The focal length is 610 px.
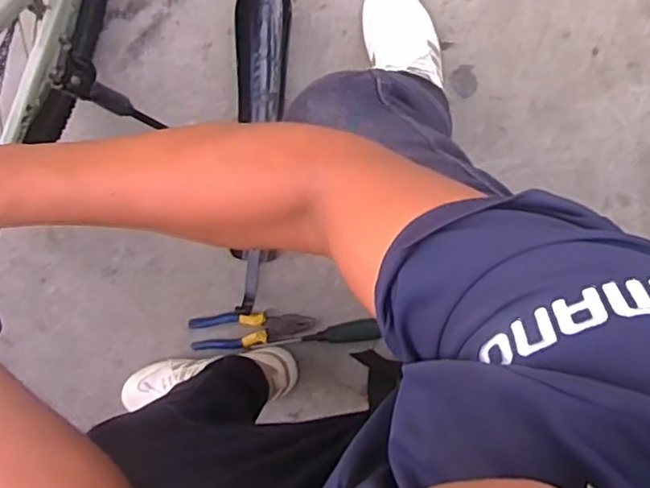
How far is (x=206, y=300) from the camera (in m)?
0.961

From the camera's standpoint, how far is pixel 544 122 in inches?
35.72

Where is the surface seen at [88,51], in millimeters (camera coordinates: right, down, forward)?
(-358, -291, 927)

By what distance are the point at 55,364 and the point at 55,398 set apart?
5.9 centimetres

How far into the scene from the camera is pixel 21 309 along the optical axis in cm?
99.9

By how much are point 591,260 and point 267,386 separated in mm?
706

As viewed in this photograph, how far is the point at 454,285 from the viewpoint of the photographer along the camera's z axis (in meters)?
0.255

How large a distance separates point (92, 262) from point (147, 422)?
513 mm

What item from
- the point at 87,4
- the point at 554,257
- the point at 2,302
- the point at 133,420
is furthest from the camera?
the point at 2,302

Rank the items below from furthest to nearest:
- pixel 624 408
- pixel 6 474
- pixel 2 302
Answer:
pixel 2 302, pixel 6 474, pixel 624 408

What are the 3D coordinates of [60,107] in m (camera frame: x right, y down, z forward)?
(-0.376, -0.194, 0.872)

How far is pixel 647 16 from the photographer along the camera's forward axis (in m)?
0.883

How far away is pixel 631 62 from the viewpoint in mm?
897

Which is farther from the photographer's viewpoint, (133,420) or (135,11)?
(135,11)

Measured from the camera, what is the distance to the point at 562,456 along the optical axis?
172 millimetres

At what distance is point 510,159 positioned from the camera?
36.21 inches

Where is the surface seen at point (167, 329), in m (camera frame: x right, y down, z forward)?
(-0.249, 0.135, 0.970)

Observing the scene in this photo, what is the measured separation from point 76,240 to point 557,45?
2.606 feet

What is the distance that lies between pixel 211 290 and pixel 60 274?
0.817ft

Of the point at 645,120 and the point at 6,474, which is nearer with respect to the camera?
the point at 6,474

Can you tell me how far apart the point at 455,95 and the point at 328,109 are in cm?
53.1

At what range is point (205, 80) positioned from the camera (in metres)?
0.958
